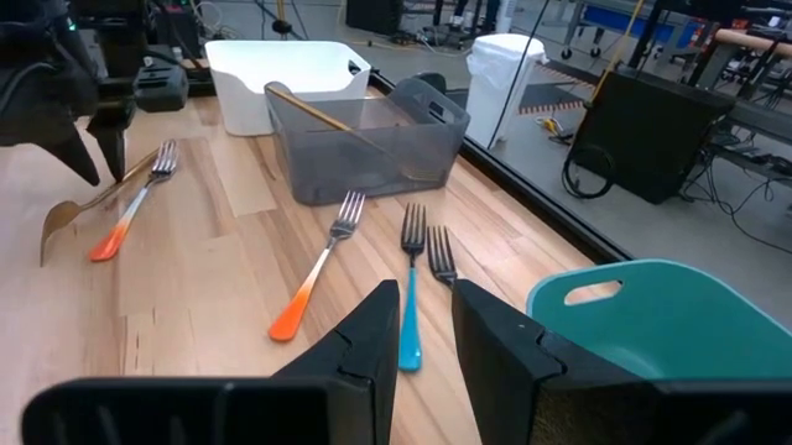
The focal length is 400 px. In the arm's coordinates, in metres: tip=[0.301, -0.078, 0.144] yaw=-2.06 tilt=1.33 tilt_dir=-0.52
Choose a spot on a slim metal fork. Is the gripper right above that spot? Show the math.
Slim metal fork: at (285, 326)
Spot straight below the gripper: below the image
Offset right in the image: about -0.071 m
Offset up in the image: about 0.112 m
Image right, in the arm's axes = (cos(yaw), sin(yaw)) = (cos(-2.06), sin(-2.06)) = (-0.470, -0.883)
Image up, in the arm's axes = (-sin(yaw), cos(yaw)) = (0.883, -0.470)
Move = offset right * image right + offset up * image up = -0.071 * (-0.470, -0.883) + 0.112 * (0.883, -0.470) = (0.132, 0.010) m
Target = tip + move = (0.301, -0.078) + (0.132, 0.010) = (0.433, -0.068) m
Distance to move = sqrt(0.132^2 + 0.010^2) = 0.132 m
Lined up (within 0.02 m)? 0.132 >= 0.02, so no
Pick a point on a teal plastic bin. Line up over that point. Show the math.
Teal plastic bin: at (677, 328)
Spot straight below the gripper: below the image
Offset right in the image: about 0.195 m
Offset up in the image: about 0.103 m
Image right, in the arm's axes = (cos(yaw), sin(yaw)) = (cos(-2.06), sin(-2.06)) = (-0.470, -0.883)
Image up, in the arm's axes = (-sin(yaw), cos(yaw)) = (0.883, -0.470)
Move = offset right * image right + offset up * image up = 0.195 * (-0.470, -0.883) + 0.103 * (0.883, -0.470) = (-0.001, -0.221) m
Target = tip + move = (0.301, -0.078) + (-0.001, -0.221) = (0.300, -0.299) m
Distance to move = sqrt((-0.001)^2 + (-0.221)^2) = 0.221 m
Lined up before moving (within 0.02 m)? 0.221 >= 0.02, so no
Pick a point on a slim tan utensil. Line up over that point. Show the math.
Slim tan utensil: at (67, 210)
Spot straight below the gripper: below the image
Offset right in the image: about -0.275 m
Offset up in the image: about 0.205 m
Image right, in the arm's axes = (cos(yaw), sin(yaw)) = (cos(-2.06), sin(-2.06)) = (-0.470, -0.883)
Image up, in the arm's axes = (-sin(yaw), cos(yaw)) = (0.883, -0.470)
Move = offset right * image right + offset up * image up = -0.275 * (-0.470, -0.883) + 0.205 * (0.883, -0.470) = (0.310, 0.146) m
Target = tip + move = (0.301, -0.078) + (0.310, 0.146) = (0.611, 0.068) m
Distance to move = sqrt(0.310^2 + 0.146^2) = 0.343 m
Lined up before moving (within 0.02 m)? 0.343 >= 0.02, so no
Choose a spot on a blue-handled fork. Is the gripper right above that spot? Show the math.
Blue-handled fork: at (413, 226)
Spot straight below the gripper: below the image
Offset right in the image: about 0.025 m
Offset up in the image: about 0.241 m
Image right, in the arm's axes = (cos(yaw), sin(yaw)) = (cos(-2.06), sin(-2.06)) = (-0.470, -0.883)
Image up, in the arm's axes = (-sin(yaw), cos(yaw)) = (0.883, -0.470)
Move = offset right * image right + offset up * image up = 0.025 * (-0.470, -0.883) + 0.241 * (0.883, -0.470) = (0.201, -0.135) m
Target = tip + move = (0.301, -0.078) + (0.201, -0.135) = (0.502, -0.213) m
Distance to move = sqrt(0.201^2 + (-0.135)^2) = 0.242 m
Lined up (within 0.02 m)? 0.242 >= 0.02, so no
